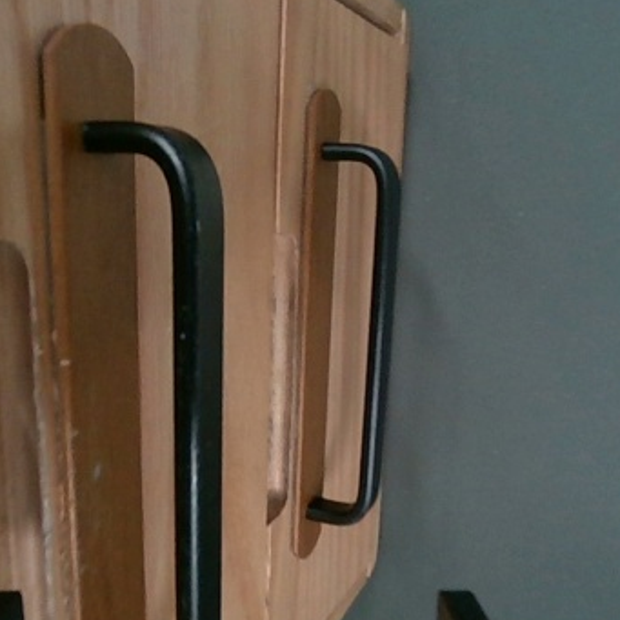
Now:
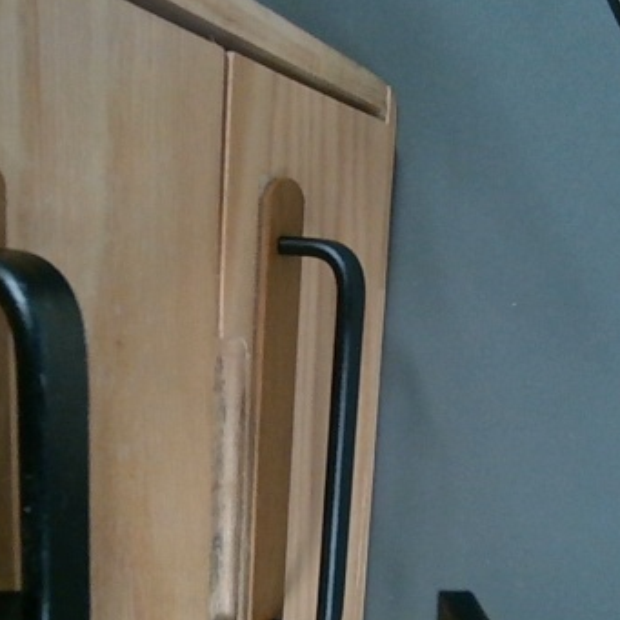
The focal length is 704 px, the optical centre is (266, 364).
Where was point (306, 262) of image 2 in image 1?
[342, 168]
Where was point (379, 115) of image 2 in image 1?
[395, 36]
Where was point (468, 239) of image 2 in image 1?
[478, 154]
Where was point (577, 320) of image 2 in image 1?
[579, 227]
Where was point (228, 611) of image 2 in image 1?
[278, 487]
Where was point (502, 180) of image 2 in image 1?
[510, 97]
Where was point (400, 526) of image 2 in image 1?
[414, 426]
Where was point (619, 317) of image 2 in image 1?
[617, 222]
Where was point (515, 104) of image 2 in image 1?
[523, 23]
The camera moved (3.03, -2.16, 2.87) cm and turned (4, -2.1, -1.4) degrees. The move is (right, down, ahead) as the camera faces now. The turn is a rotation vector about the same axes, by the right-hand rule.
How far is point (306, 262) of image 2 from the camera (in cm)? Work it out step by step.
Match in image 1: (342, 168)
Lens distortion: small
With the camera's turn undone = (342, 168) rotated by (-4, 2.1, 1.4) degrees = (371, 221)
Shift in x = 371 − 306 = 65 px
Pixels from centre = 371 − 266 = 105 px
Depth = (focal length × move right − pixels from centre × move ahead) ÷ shift = (704 × 3.03 − 105 × 2.87) ÷ 65 = (2133.12 − 301.35) ÷ 65 = 1831.77 ÷ 65 = 28.2 cm
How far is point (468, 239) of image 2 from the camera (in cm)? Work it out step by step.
Match in image 1: (478, 154)
Lens distortion: small
With the camera's turn undone = (478, 154) rotated by (-4, 2.1, 1.4) degrees = (507, 210)
Shift in x = 507 − 468 = 39 px
Pixels from centre = 507 − 266 = 241 px
Depth = (focal length × move right − pixels from centre × move ahead) ÷ shift = (704 × 3.03 − 241 × 2.87) ÷ 39 = (2133.12 − 691.67) ÷ 39 = 1441.45 ÷ 39 = 37.0 cm
